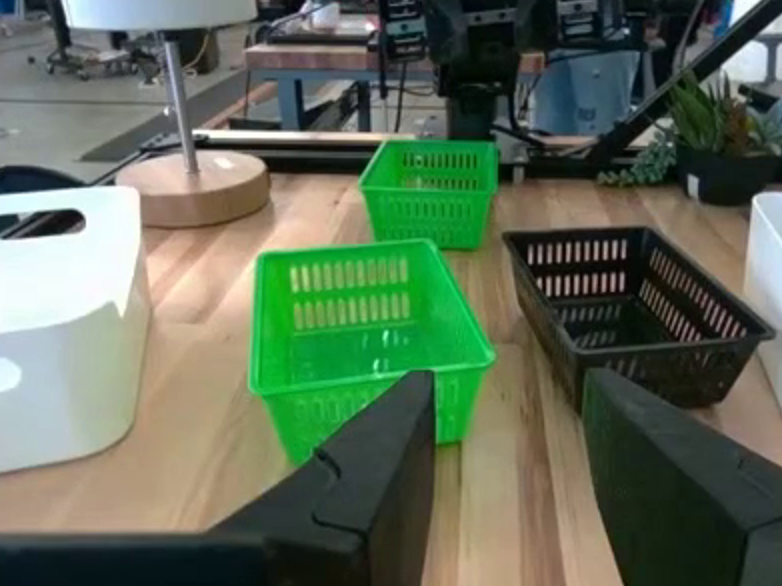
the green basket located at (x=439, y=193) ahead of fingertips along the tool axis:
435 millimeters.
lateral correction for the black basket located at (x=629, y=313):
Right.
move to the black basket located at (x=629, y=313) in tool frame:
Right 111 millimeters / down 121 millimeters / forward 338 millimeters.
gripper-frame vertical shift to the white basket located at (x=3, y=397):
Down 93 millimeters.
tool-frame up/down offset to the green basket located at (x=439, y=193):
Down 53 millimeters.
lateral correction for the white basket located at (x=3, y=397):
Left.
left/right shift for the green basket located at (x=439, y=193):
Left 28 millimeters.
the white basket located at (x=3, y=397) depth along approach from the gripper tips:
166 millimeters.
